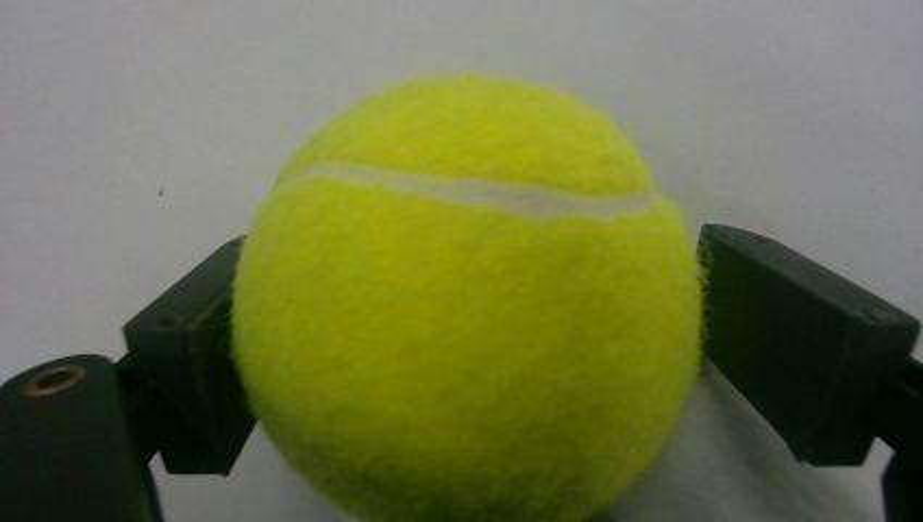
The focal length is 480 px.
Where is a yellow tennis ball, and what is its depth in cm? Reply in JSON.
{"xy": [466, 292], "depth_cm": 4.3}
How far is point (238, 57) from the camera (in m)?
0.14
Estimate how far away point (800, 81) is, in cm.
11.0
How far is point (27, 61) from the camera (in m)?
0.15
